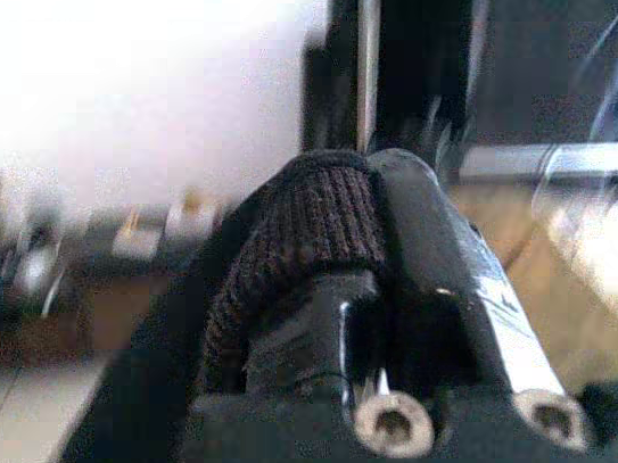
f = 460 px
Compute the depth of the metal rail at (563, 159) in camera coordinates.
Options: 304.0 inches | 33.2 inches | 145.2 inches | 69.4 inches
33.2 inches
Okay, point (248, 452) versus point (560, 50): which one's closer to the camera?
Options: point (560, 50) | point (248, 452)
point (248, 452)
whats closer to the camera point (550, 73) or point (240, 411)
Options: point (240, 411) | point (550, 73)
point (240, 411)
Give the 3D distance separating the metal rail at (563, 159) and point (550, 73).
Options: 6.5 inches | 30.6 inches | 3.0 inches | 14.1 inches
6.5 inches
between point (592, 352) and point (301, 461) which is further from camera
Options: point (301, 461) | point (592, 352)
point (592, 352)
